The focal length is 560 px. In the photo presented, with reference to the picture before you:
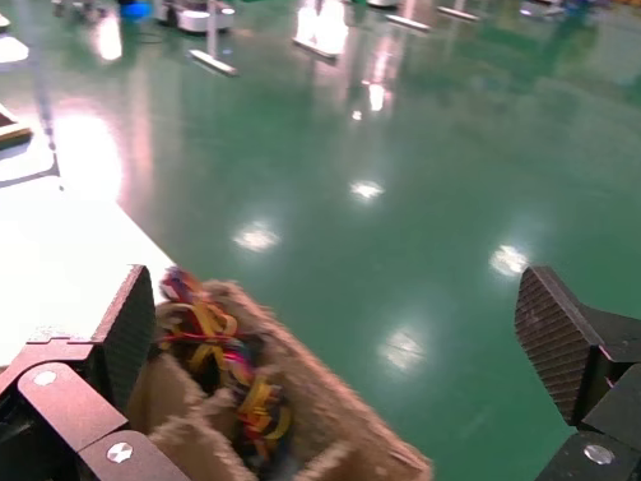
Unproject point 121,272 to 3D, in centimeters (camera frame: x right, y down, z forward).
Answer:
(-34.2, 5.5, 94.2)

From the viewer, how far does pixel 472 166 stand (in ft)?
9.401

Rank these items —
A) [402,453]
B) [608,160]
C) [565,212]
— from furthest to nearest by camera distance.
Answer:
[608,160]
[565,212]
[402,453]

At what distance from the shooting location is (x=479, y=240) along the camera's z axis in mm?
2332

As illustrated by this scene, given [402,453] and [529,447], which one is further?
[529,447]

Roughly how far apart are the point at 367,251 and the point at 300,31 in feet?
9.634

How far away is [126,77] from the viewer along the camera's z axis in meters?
3.496

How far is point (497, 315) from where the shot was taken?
77.34 inches

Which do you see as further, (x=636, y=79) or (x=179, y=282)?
(x=636, y=79)

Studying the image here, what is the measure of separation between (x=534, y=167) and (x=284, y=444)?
276.7 centimetres

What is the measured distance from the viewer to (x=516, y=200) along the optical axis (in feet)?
8.674

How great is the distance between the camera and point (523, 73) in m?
4.142

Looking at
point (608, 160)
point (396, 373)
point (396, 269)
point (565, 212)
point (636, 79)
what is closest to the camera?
point (396, 373)

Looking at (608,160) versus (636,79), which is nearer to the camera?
(608,160)

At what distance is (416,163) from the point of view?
2828mm

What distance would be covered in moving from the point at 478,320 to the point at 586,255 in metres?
0.738

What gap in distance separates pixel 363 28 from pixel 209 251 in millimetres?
3311

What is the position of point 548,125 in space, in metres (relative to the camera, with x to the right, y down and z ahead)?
(1.366, -0.688, 3.392)

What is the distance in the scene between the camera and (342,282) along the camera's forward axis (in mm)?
2039

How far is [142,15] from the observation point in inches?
183.48

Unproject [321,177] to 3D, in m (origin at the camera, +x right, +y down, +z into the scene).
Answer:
(0.004, -0.295, 2.644)

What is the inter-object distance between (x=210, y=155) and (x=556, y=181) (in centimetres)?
173.1

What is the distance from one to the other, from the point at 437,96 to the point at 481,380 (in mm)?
2338
